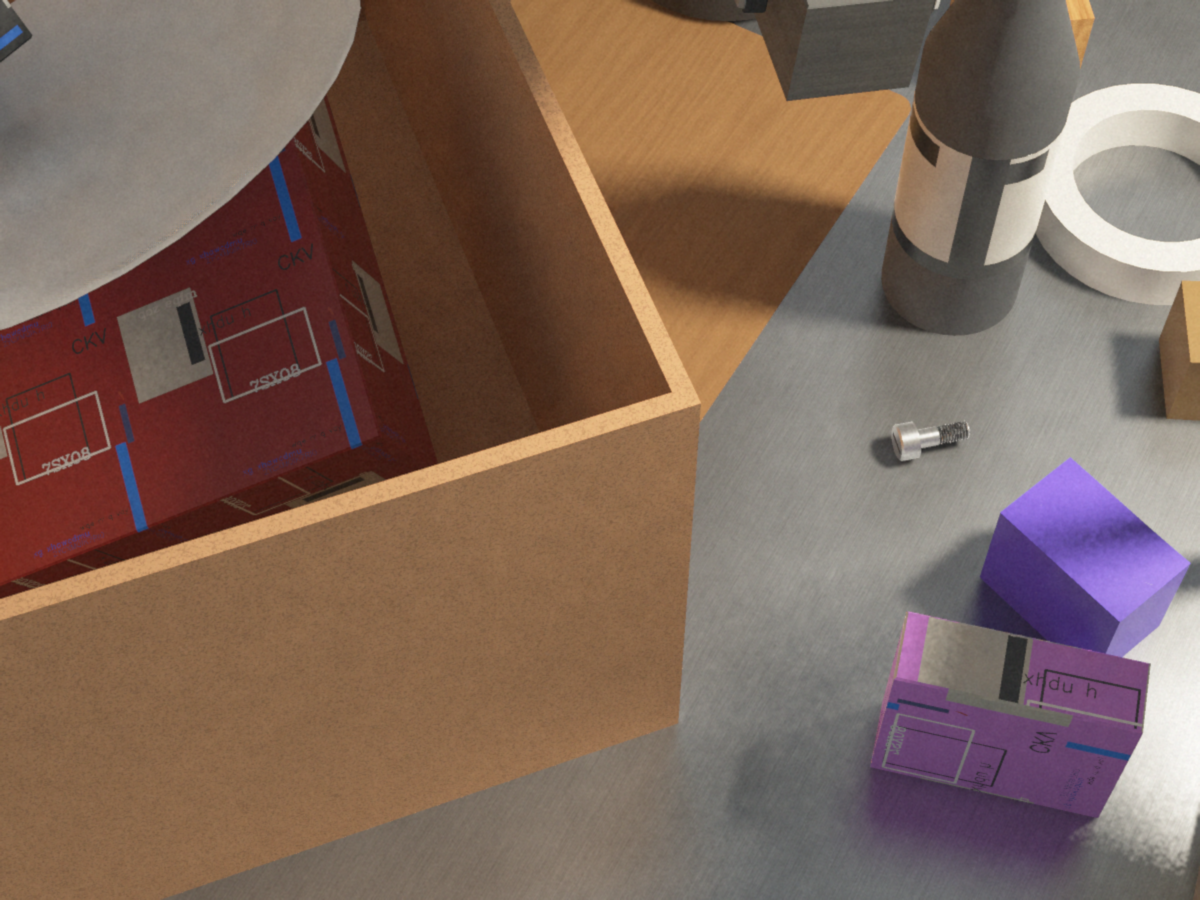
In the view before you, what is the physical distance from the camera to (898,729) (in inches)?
28.92

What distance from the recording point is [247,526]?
570 millimetres

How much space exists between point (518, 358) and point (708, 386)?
0.272ft

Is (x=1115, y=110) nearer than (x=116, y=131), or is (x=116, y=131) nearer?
(x=116, y=131)

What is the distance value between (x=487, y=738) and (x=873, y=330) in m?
0.27

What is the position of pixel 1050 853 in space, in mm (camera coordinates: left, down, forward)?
(-166, 149, 749)

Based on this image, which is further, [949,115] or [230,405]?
[949,115]

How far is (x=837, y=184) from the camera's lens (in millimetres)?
920

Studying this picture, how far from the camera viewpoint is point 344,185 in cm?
78.7

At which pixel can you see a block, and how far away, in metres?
(1082, 564), 0.757 metres

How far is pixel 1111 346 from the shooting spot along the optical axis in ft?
2.86

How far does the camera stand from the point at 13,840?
66.1 centimetres

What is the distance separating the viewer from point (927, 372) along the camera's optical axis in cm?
86.5

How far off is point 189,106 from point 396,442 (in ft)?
0.45

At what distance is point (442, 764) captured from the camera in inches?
28.80

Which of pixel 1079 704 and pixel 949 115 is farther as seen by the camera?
pixel 949 115

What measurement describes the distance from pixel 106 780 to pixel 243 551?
0.415ft

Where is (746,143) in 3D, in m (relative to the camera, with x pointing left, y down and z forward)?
(-0.067, -0.141, 0.934)
